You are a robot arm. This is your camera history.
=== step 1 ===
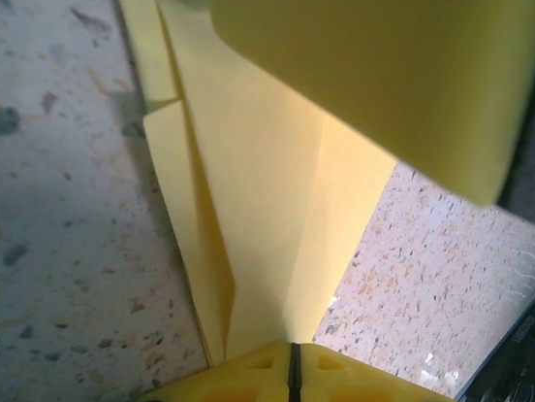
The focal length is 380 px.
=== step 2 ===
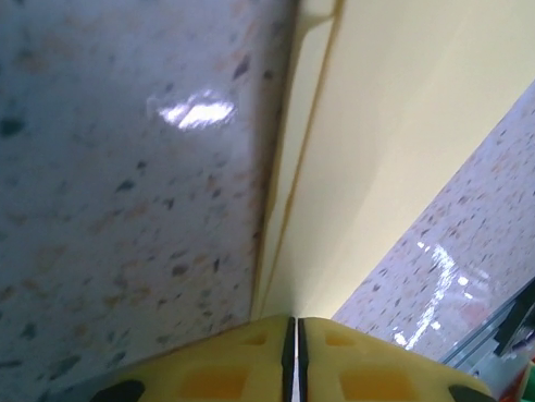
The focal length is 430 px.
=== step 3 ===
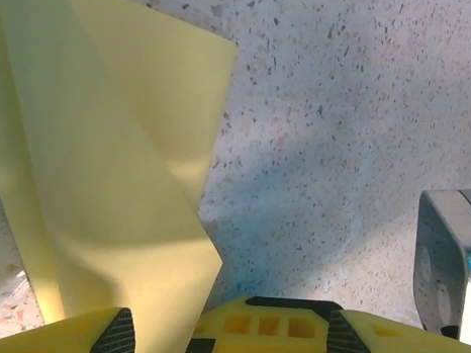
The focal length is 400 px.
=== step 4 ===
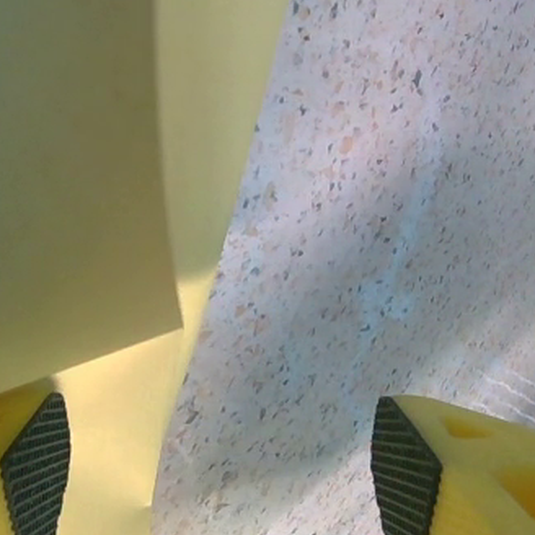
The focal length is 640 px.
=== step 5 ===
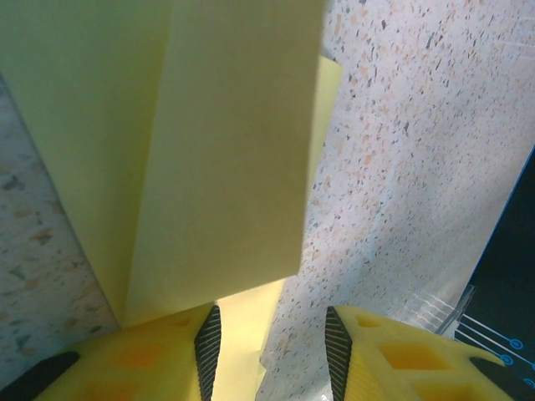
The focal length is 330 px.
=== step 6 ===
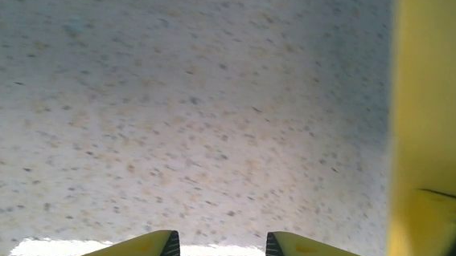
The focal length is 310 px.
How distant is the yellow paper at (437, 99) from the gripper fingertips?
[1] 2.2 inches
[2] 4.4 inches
[2]
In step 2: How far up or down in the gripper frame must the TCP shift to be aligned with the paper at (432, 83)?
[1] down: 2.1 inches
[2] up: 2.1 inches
[2]
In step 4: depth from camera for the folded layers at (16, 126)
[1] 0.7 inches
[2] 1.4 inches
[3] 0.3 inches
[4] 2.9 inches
[4]
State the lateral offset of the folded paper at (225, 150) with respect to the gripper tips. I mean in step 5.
Left: 0.4 inches.
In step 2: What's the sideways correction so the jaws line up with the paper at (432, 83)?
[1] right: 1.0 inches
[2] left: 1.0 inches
[1]
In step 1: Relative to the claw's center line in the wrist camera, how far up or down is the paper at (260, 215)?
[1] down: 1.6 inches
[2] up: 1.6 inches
[2]
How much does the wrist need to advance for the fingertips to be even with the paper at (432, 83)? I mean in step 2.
0.6 inches.
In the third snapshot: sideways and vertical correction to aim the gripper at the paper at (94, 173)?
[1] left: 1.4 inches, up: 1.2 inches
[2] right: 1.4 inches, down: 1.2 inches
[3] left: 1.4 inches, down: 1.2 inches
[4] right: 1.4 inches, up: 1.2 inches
[1]
